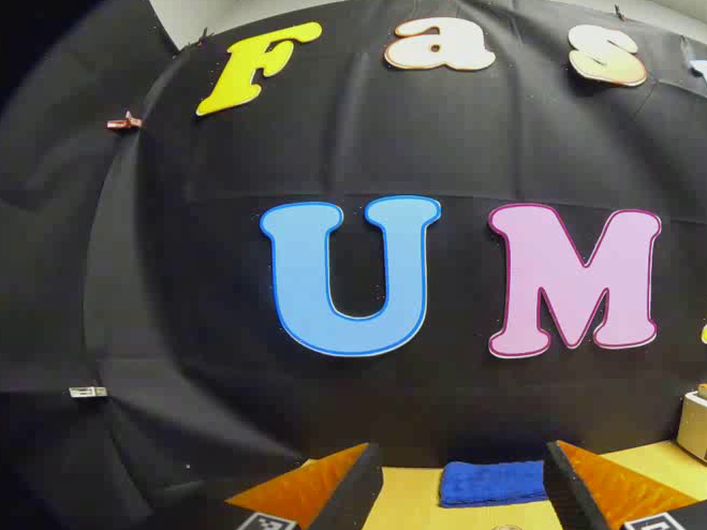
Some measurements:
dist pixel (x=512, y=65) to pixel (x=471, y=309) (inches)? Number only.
22.7
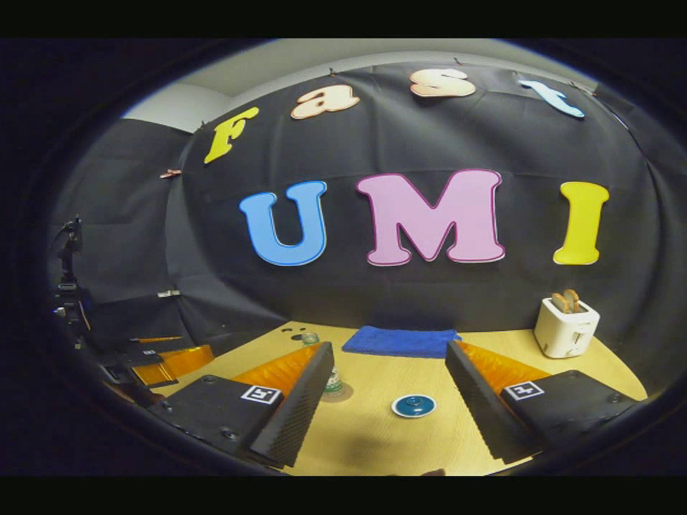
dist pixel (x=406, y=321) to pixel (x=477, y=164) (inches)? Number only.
22.0
